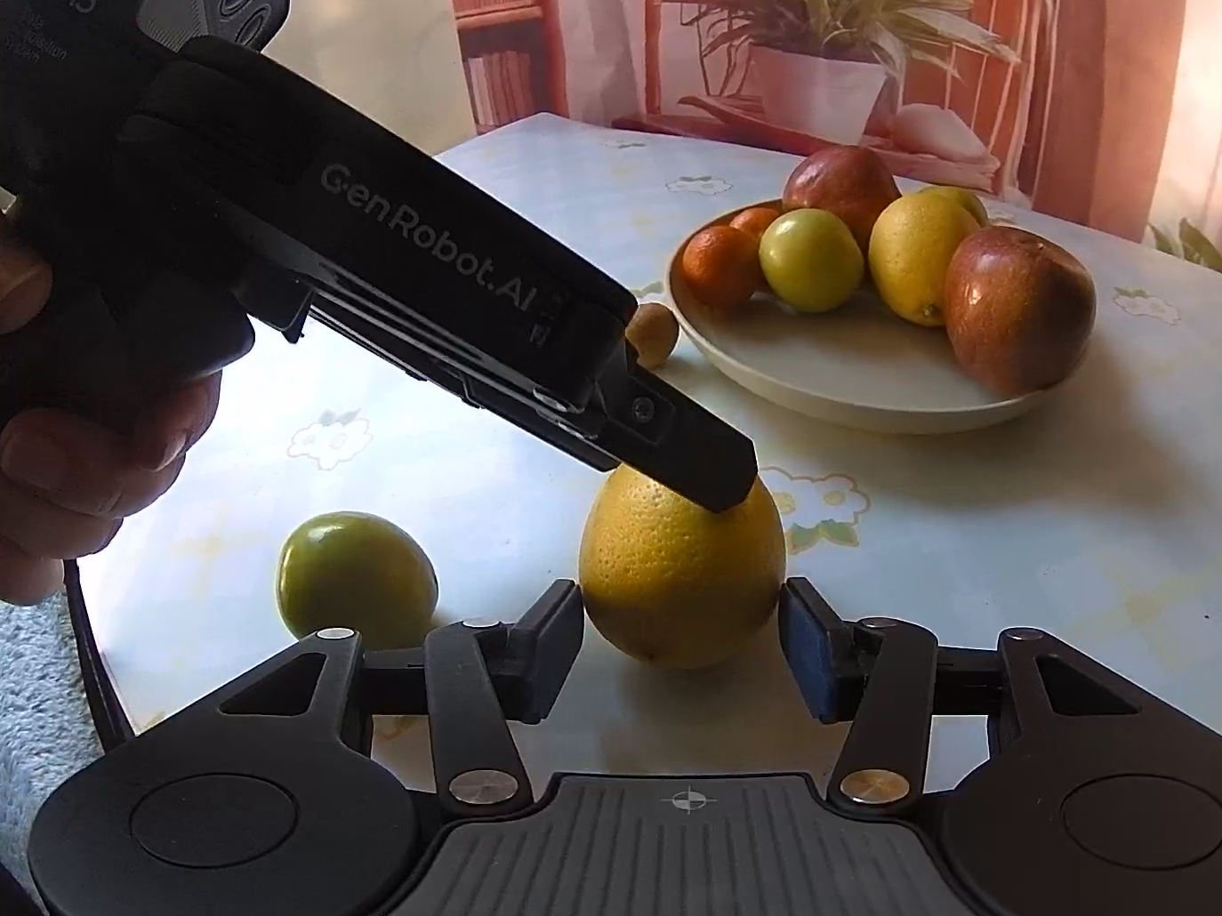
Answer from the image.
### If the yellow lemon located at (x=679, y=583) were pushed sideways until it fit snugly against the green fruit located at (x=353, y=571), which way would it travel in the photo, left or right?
Left

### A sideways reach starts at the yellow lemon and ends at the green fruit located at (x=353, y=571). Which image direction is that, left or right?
Left

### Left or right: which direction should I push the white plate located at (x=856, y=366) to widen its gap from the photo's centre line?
Right

